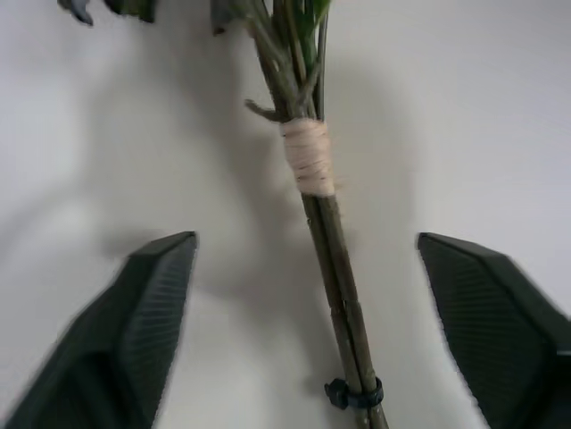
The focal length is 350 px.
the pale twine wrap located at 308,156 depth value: 4.2 in
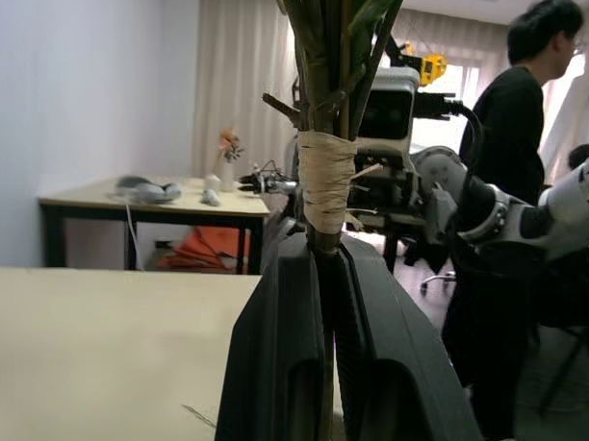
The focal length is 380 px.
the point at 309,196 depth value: 3.2 in
